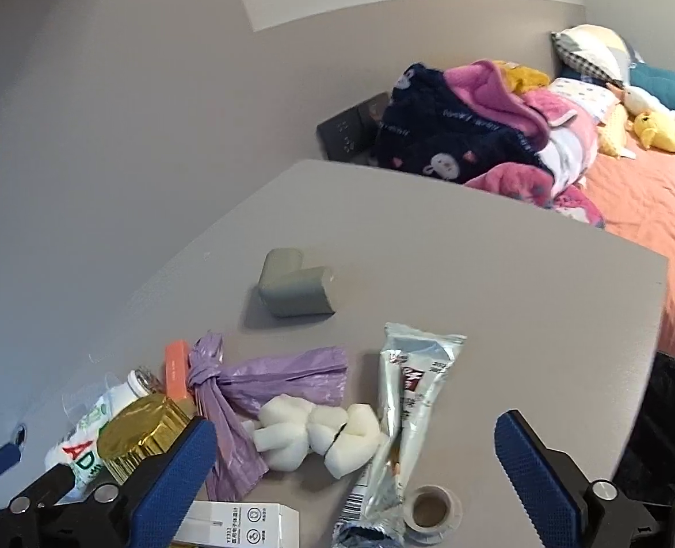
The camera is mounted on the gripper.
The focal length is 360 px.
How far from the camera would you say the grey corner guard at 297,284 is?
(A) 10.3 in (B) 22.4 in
A

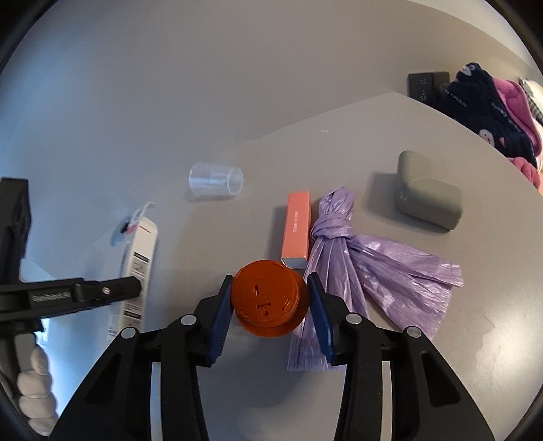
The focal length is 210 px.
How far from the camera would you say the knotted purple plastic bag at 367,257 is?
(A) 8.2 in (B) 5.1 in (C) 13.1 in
B

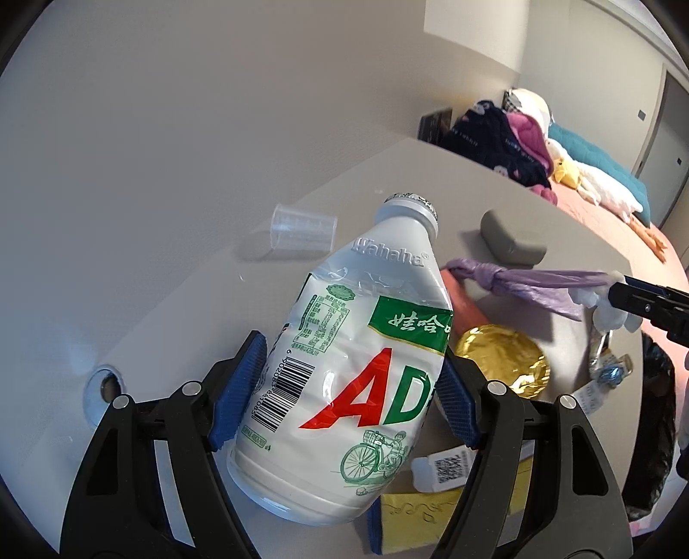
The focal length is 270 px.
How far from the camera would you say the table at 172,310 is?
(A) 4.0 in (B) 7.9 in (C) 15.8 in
B

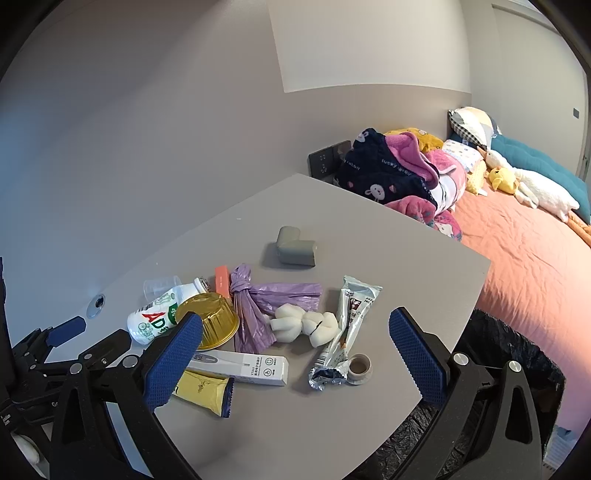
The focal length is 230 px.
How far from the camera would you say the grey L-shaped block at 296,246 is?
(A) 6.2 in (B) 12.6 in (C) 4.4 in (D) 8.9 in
B

